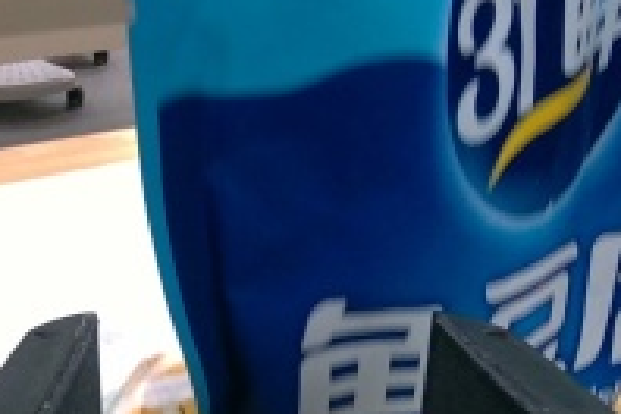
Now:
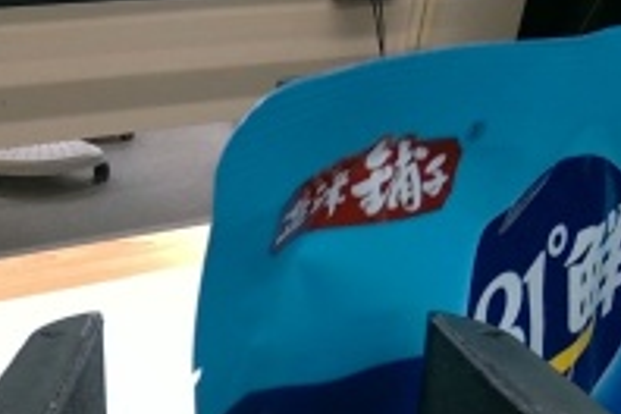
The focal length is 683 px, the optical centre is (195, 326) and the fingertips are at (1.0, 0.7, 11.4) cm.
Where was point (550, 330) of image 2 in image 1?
[543, 65]
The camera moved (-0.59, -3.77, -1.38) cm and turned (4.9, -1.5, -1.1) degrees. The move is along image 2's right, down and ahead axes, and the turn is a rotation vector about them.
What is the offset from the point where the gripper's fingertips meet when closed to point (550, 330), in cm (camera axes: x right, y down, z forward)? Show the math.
In image 1: (543, 65)
Lens distortion: small
Without the rotation = (543, 65) rotated by (-4.9, 1.5, 1.1) degrees = (560, 134)
Shift in y = 134 − 330 = -196 px
Pixels from centre = 134 − 326 = -192 px
Depth = (focal length × move down − pixels from centre × move ahead) ÷ shift = (683 × (-3.77) − (-192) × (-1.38)) ÷ (-196) = (-2574.91 − 264.96) ÷ (-196) = -2839.87 ÷ (-196) = 14.5 cm
Right of the camera = (x − centre x) × depth ÷ focal length = (550 − 195) × 14.5 ÷ 683 = 7.5 cm
Down from the camera = (y − centre y) × depth ÷ focal length = (330 − 326) × 14.5 ÷ 683 = 0.1 cm
Offset = (right, down, depth) − fingertips = (7.5, 0.1, 14.5) − (1.0, 0.7, 11.4) = (6.5, -0.6, 3.1) cm
Is that point where the fingertips would close? no
